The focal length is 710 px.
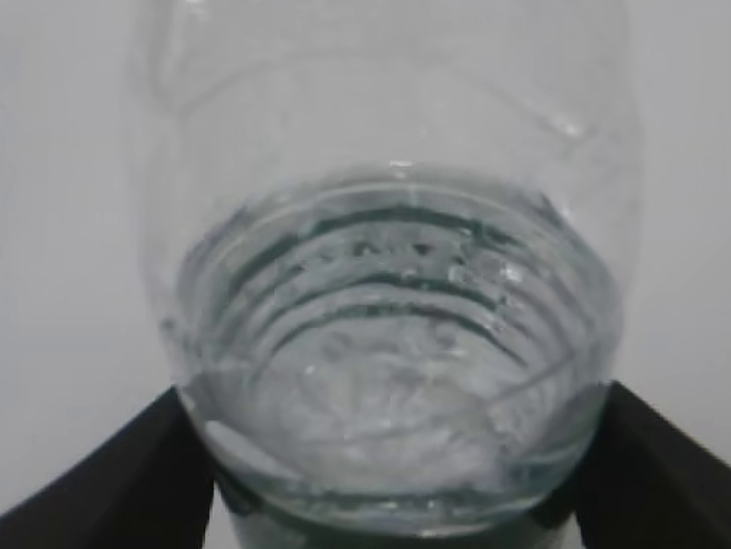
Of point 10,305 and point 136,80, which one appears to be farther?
point 136,80

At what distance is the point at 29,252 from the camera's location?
244 millimetres

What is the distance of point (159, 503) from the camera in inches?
3.74

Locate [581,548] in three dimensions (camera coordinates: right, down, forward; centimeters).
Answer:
(4.8, 6.1, 16.0)

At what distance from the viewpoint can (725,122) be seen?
273 mm

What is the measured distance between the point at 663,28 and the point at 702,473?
0.992ft

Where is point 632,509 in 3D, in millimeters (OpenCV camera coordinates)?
(35, 31, 94)

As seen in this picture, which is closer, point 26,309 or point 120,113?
point 26,309

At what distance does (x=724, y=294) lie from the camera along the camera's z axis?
0.210 m

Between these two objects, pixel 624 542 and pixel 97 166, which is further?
pixel 97 166

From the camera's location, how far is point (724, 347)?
19.5 cm

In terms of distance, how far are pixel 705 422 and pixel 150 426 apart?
14.1cm

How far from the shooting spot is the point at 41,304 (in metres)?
0.226

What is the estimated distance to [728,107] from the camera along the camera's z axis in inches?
11.04

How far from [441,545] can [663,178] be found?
205 mm

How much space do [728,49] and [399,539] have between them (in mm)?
310

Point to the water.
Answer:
(390, 370)

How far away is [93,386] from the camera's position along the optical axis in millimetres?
202
